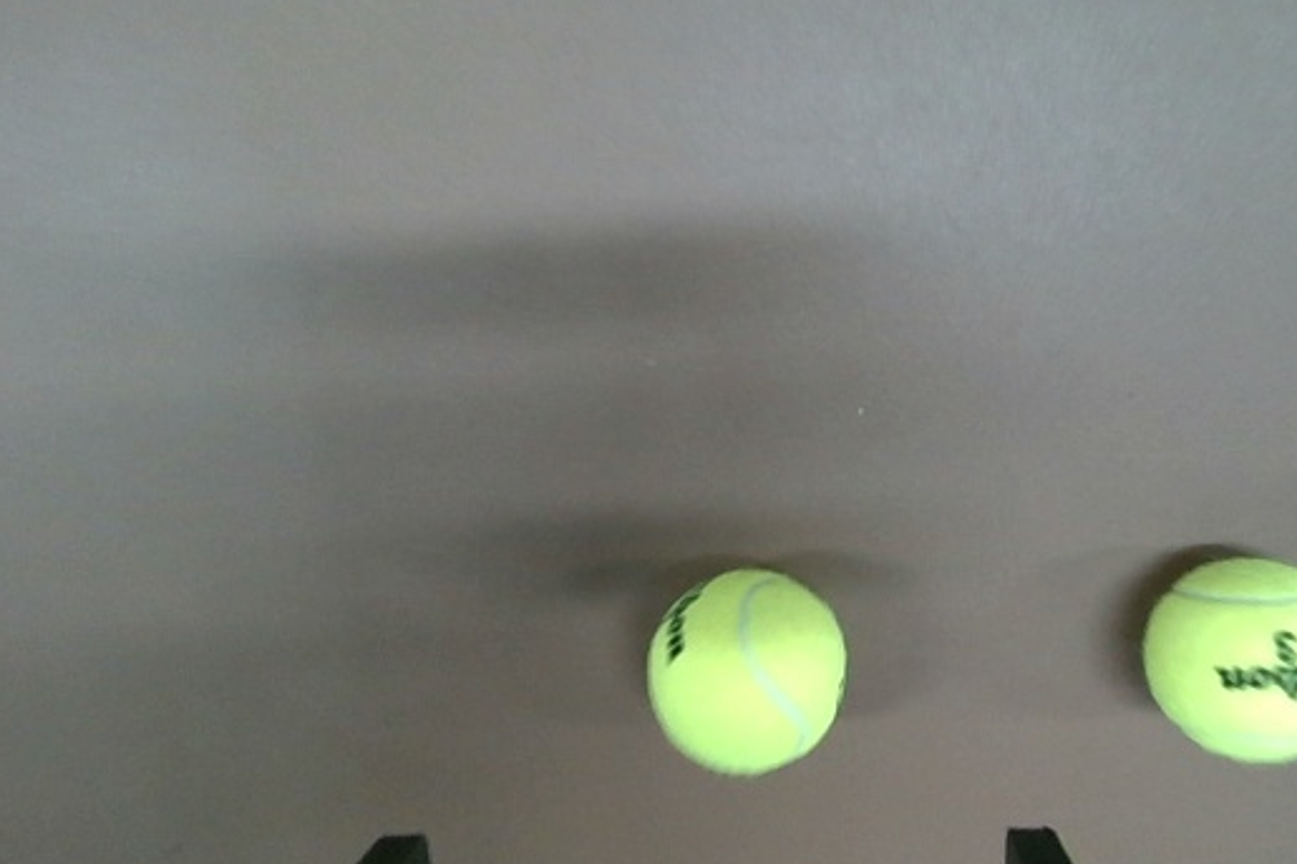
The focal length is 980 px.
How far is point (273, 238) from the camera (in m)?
0.326
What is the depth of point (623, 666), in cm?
37.1
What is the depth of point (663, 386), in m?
0.339
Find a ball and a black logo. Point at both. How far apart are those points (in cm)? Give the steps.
Ball: at (746, 653), depth ~ 30.5 cm
Black logo: at (1295, 678), depth ~ 30.0 cm
Difference in the image plane ~ 17.0 cm
Depth difference = 30.5 - 30.0 = 0.5 cm
Total distance = sqrt(difference in the image plane**2 + depth difference**2) = sqrt(17.0**2 + 0.5**2) = 17.0 cm
